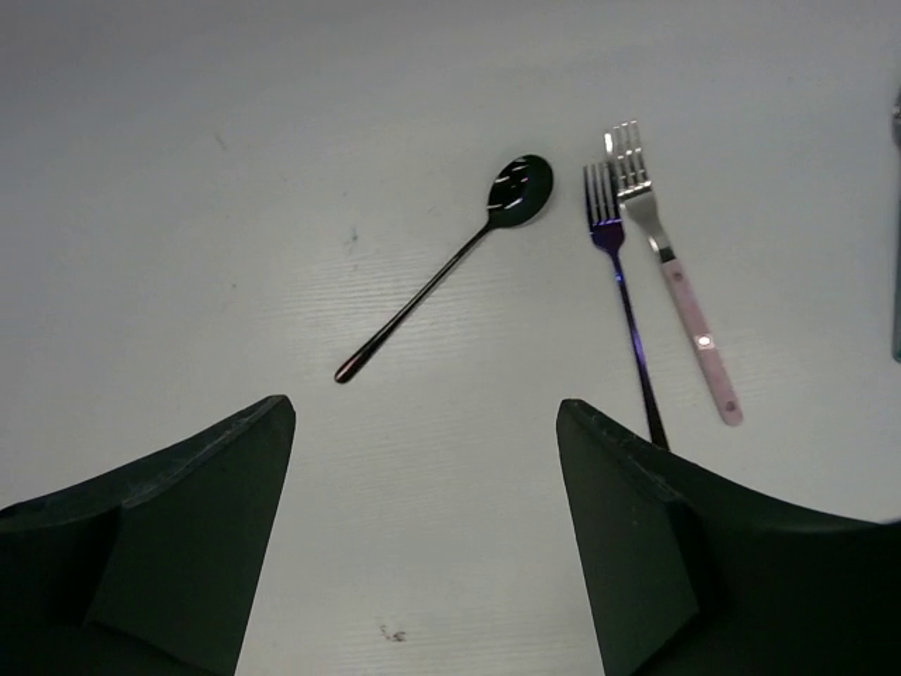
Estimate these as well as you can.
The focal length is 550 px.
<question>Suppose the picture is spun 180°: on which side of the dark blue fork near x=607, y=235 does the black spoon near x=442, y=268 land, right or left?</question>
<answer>right</answer>
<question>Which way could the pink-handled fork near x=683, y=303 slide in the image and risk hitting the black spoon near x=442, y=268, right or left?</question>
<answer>left</answer>
